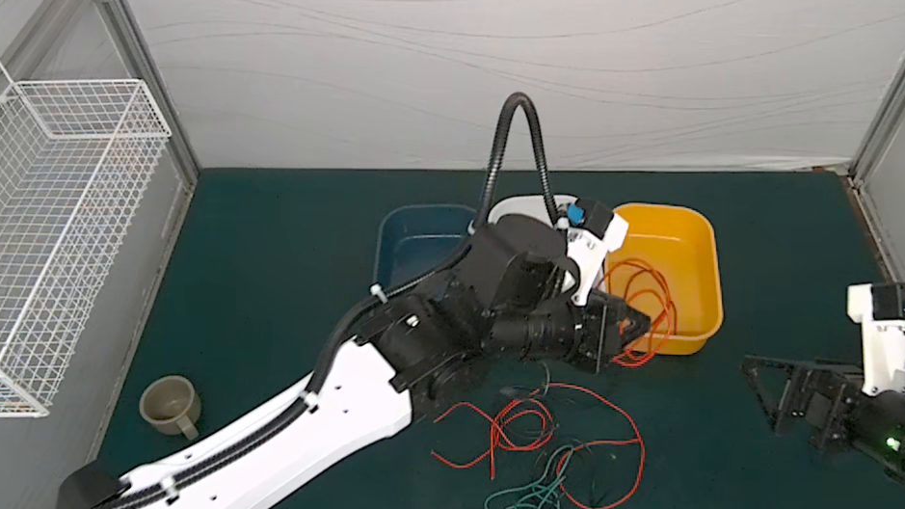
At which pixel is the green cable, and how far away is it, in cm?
(538, 506), 83.5 cm
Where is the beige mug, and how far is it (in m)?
(169, 404), 0.930 m
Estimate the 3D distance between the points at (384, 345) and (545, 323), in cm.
14.0
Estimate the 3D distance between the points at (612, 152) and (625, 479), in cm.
57.8
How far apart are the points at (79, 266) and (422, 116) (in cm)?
62.5
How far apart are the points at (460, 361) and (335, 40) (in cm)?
70.4
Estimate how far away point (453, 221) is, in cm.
109.6
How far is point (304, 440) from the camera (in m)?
0.453
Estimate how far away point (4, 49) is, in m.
0.805
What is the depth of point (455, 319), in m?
0.547
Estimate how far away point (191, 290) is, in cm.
107.8
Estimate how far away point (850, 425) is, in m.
0.572
